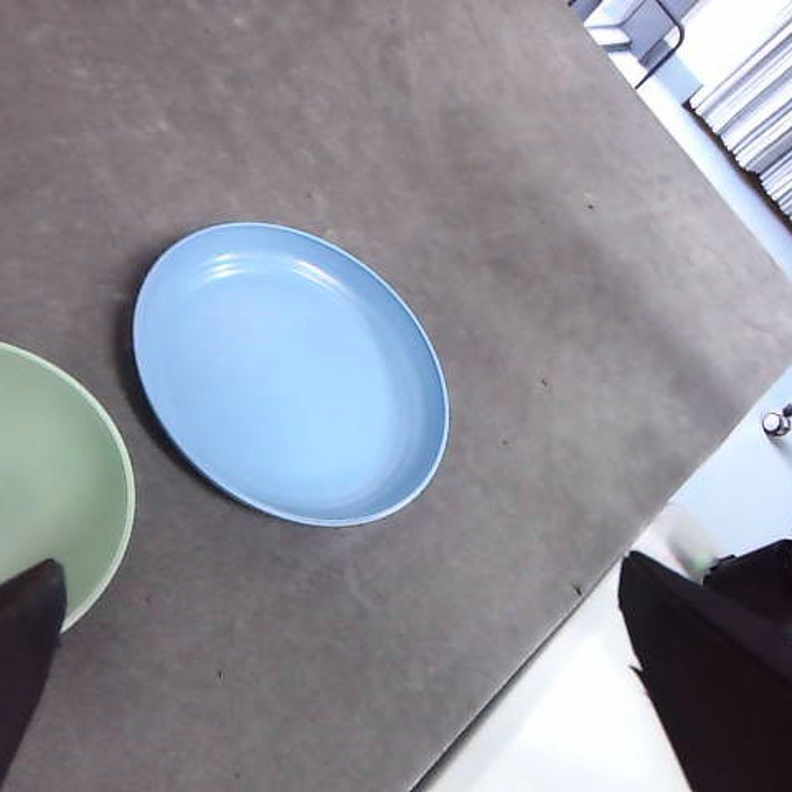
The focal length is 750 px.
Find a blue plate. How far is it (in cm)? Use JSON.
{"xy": [291, 372], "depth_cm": 44.7}
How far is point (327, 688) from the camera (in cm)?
37.2
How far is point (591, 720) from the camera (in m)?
0.447
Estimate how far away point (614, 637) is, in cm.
48.8
